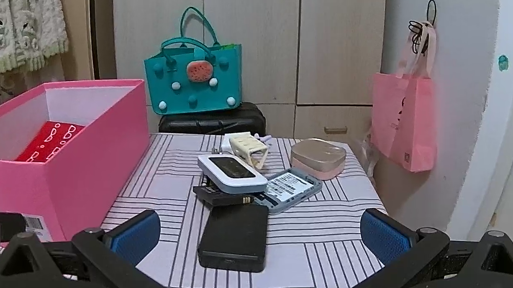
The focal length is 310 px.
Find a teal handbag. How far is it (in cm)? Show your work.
Position in the image: (199, 77)
Opposite edges: (144, 63), (241, 55)
Size in pixels = √((241 − 144)² + (63 − 55)²) = 97 px
Real size ≈ 31.6 cm
Depth = focal length × real size ÷ size in pixels = 310 × 31.6 ÷ 97 = 101.0 cm
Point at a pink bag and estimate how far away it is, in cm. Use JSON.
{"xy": [403, 98], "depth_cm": 88.5}
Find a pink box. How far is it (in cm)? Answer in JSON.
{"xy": [73, 189], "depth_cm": 25.2}
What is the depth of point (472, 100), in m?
0.616
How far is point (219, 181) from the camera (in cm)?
35.3
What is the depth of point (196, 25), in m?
1.081
